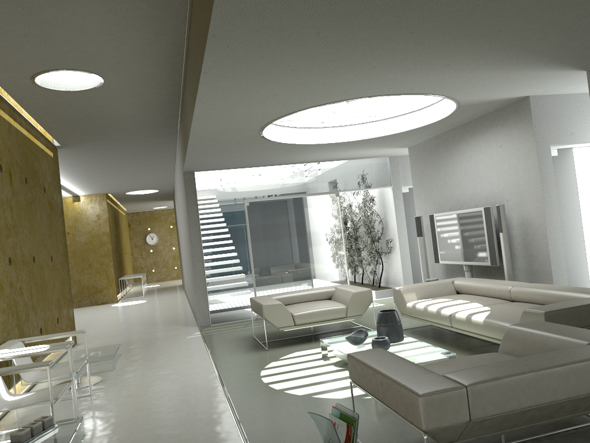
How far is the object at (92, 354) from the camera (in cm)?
566.9
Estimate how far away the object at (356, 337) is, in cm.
522.0
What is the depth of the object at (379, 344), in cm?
487.0
